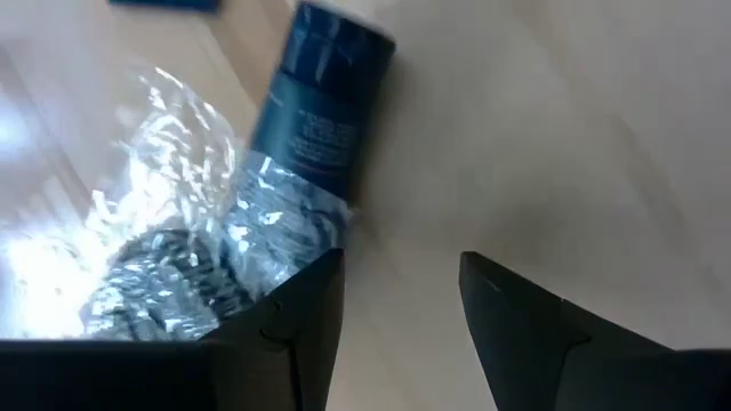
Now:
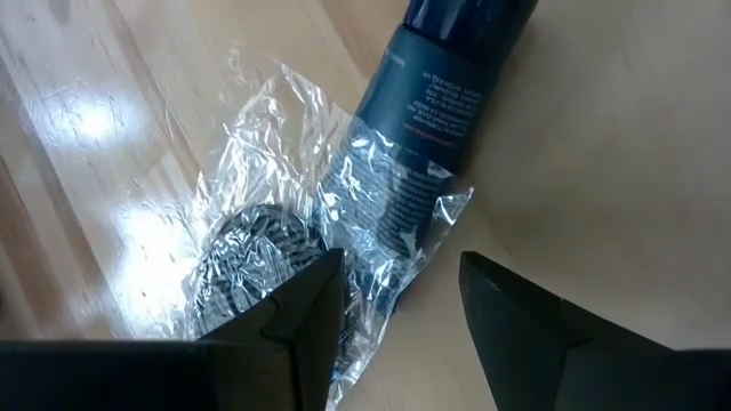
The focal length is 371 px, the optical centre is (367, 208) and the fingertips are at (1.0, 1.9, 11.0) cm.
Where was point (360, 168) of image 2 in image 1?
[263, 197]
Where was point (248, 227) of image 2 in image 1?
[151, 255]
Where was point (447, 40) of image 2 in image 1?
[321, 81]
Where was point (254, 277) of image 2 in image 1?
[159, 307]
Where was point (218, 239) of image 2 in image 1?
[117, 266]
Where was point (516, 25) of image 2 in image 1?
[381, 66]
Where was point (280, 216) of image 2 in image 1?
[186, 243]
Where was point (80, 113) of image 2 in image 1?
out of view
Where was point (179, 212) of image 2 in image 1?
[66, 242]
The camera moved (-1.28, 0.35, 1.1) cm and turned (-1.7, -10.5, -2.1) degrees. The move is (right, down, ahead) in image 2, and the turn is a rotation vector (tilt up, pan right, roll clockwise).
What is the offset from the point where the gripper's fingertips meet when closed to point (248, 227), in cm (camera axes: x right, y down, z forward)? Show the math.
Same point in image 1: (151, 255)
Lens distortion: small, but the parallax is too slight for a reliable depth
Estimated depth ≈ 14.0 cm
Right of the camera = (x − centre x) × depth ÷ focal length = (248 − 367) × 14.0 ÷ 371 = -4.5 cm
Down from the camera = (y − centre y) × depth ÷ focal length = (227 − 208) × 14.0 ÷ 371 = 0.7 cm
From the fingertips = (right, down, depth) − fingertips = (-4.5, 0.7, 14.0) − (1.0, 1.9, 11.0) = (-5.5, -1.2, 3.0) cm
Between the fingers? no
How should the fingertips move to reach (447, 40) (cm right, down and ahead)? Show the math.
Same point in image 1: (321, 81)
Lens distortion: small
Without the rotation = (321, 81) rotated by (1.7, 10.5, 2.1) degrees = (394, 69)
Disparity in x = 394 − 447 = -53 px
Pixels from centre = 394 − 367 = 27 px
Depth = (focal length × move right − pixels from centre × move ahead) ÷ disparity = (371 × (-1.28) − 27 × 1.1) ÷ (-53) = (-474.88 − 29.7) ÷ (-53) = -504.58 ÷ (-53) = 9.5 cm
Right of the camera = (x − centre x) × depth ÷ focal length = (447 − 367) × 9.5 ÷ 371 = 2.0 cm
Down from the camera = (y − centre y) × depth ÷ focal length = (40 − 208) × 9.5 ÷ 371 = -4.3 cm
From the fingertips = (right, down, depth) − fingertips = (2.0, -4.3, 9.5) − (1.0, 1.9, 11.0) = (1.0, -6.2, -1.5) cm
Between the fingers? no
